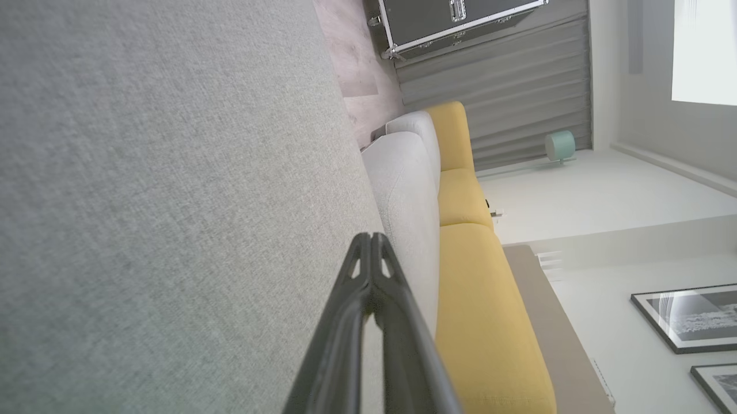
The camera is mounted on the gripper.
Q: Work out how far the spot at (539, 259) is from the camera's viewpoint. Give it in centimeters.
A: 182.6 centimeters
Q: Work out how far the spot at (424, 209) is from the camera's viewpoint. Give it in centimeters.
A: 97.0 centimeters
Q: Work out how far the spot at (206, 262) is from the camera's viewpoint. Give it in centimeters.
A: 13.3 centimeters
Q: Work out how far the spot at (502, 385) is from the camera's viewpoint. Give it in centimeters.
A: 76.5 centimeters
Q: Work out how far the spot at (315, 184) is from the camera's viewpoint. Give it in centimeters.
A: 24.0 centimeters
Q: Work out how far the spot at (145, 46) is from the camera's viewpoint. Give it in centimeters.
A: 12.1 centimeters
